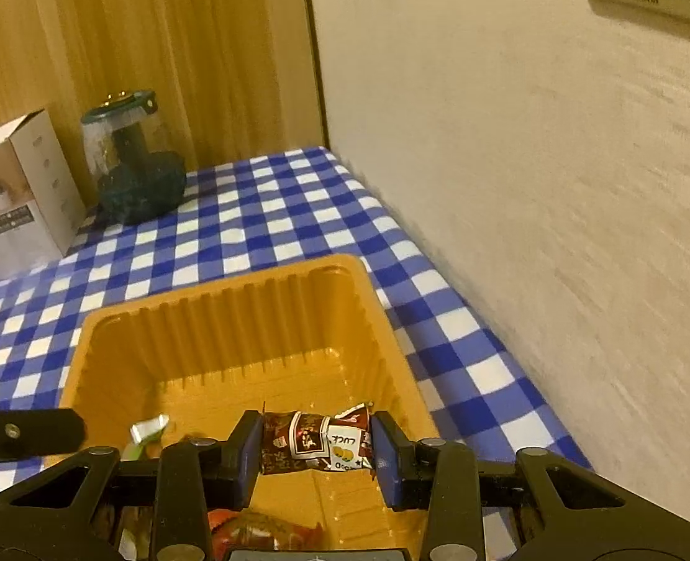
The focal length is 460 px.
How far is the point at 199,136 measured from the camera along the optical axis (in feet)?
2.143

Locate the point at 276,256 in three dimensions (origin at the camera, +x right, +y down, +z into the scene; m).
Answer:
(-0.070, -0.025, 0.475)

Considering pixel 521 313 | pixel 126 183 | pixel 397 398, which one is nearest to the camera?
pixel 397 398

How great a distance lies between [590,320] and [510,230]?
90 millimetres

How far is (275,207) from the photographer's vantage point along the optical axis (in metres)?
0.562

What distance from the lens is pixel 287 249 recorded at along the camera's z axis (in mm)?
482

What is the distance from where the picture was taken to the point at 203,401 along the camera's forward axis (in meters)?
0.324

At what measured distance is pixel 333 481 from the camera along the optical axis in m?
0.263

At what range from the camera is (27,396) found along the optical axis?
340mm

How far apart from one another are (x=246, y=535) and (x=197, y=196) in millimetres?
502

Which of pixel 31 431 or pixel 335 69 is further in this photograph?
pixel 335 69

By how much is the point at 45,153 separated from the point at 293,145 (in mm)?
375

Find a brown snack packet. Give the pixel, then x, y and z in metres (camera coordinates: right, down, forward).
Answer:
(315, 440), at (-0.008, 0.047, 0.131)

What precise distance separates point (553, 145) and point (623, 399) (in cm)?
14.4

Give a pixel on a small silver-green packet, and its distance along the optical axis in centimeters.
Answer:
(148,429), 26.4 centimeters

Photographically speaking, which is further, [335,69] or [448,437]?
[335,69]

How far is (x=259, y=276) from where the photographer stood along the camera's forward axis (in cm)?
33.3

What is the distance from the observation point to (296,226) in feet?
1.702

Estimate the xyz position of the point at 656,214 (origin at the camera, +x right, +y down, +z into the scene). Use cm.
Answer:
(14.1, -3.2, 17.4)
